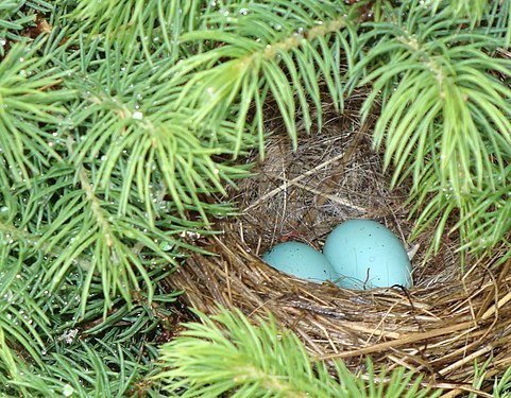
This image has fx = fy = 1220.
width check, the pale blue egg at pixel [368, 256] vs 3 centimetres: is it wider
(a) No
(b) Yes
(a) No
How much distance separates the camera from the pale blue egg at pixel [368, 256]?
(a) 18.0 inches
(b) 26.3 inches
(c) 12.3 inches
(c) 12.3 inches
